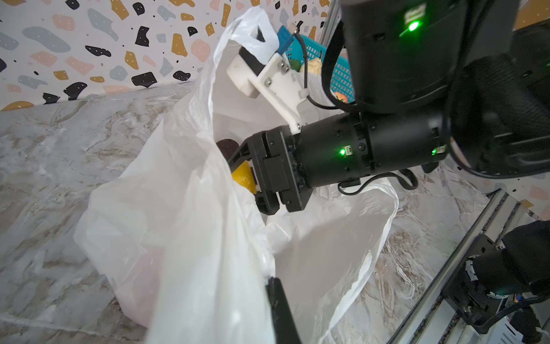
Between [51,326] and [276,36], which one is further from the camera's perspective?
[51,326]

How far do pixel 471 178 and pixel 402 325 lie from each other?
18.94 inches

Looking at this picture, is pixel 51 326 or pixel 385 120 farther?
pixel 51 326

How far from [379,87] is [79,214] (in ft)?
1.43

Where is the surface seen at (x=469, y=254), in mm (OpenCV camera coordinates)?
(404, 137, 391)

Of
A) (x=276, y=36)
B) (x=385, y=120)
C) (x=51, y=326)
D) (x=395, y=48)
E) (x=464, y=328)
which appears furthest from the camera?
(x=464, y=328)

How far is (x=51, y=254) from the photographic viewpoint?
27.6 cm

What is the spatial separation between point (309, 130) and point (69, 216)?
39.4cm

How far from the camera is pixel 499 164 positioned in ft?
0.39

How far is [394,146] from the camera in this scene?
0.450ft

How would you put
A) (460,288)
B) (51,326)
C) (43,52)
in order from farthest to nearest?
(43,52) > (460,288) > (51,326)

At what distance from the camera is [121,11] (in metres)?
0.42

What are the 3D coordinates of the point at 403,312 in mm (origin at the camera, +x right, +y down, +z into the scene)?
(219, 201, 319)

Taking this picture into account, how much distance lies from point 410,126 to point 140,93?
59.4 cm

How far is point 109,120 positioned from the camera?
1.417 feet

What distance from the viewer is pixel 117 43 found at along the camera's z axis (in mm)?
451

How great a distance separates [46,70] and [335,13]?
84.7 cm

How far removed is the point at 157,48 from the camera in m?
0.50

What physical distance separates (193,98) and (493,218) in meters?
0.70

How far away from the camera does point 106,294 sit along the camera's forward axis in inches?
10.30

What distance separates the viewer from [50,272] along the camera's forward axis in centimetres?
26.4

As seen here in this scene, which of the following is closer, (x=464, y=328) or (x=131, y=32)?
(x=464, y=328)

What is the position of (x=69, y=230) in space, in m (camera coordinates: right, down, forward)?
(-0.312, 0.070, 0.296)
